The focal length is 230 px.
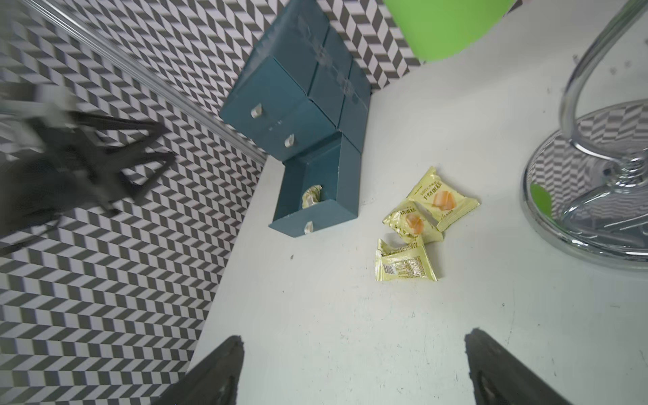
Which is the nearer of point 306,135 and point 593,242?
point 593,242

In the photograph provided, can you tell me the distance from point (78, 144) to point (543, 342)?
0.468 metres

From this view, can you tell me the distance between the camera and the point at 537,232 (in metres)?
0.226

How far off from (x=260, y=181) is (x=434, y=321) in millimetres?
763

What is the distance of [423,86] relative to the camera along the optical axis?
444 millimetres

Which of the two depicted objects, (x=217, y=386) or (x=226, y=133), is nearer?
(x=217, y=386)

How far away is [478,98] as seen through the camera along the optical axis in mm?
345

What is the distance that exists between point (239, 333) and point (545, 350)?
515 millimetres

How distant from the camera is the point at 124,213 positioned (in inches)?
23.59

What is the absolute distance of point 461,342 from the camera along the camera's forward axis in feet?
0.749

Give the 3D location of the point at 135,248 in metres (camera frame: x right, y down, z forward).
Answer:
(-0.545, 0.096, 0.607)

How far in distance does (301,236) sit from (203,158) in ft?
1.705

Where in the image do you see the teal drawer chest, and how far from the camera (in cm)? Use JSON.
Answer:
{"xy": [280, 101], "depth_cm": 39.3}

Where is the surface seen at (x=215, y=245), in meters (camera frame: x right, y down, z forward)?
(-0.412, 0.112, 0.766)

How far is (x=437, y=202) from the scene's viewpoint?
29.7cm

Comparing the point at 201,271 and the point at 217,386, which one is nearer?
the point at 217,386

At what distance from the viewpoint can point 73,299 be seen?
0.518 m

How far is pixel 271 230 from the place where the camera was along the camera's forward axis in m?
0.585
